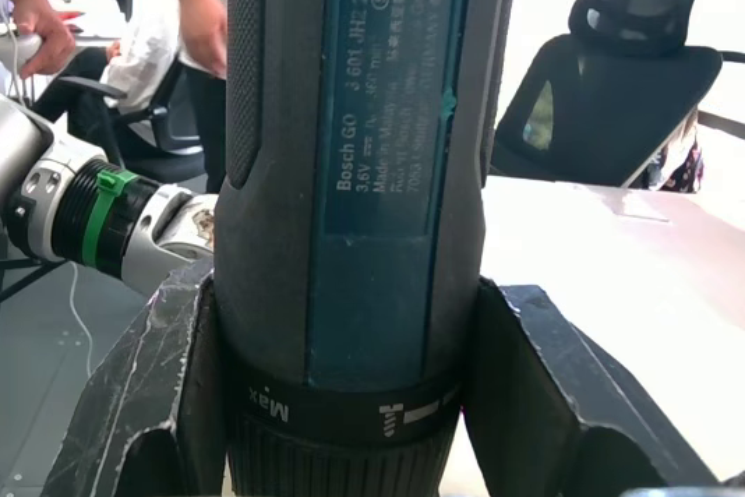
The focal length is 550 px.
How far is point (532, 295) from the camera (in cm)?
7.5
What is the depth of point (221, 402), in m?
0.077
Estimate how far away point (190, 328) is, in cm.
6.8
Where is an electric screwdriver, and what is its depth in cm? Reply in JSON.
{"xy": [364, 14], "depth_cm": 5.9}
